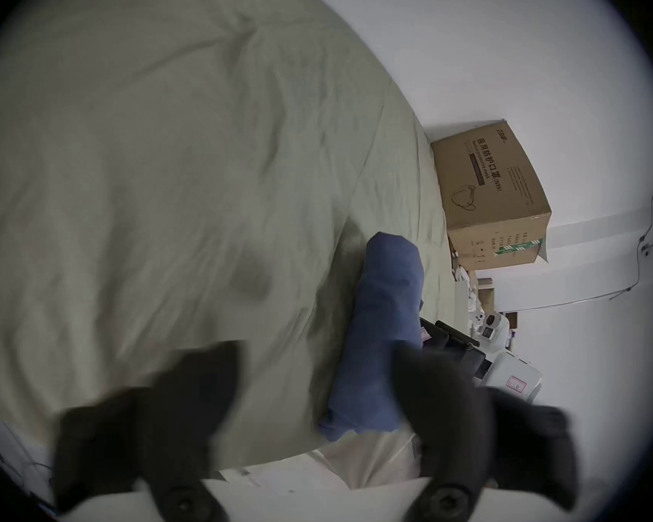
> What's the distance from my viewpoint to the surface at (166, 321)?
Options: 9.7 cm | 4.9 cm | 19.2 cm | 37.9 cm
9.7 cm
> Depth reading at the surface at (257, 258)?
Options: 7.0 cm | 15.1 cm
15.1 cm
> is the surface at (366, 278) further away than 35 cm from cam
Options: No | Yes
No
